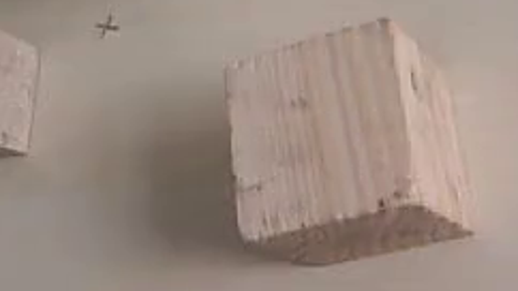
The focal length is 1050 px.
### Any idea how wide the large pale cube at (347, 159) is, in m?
0.065 m

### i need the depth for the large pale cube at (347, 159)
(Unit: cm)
26.7 cm

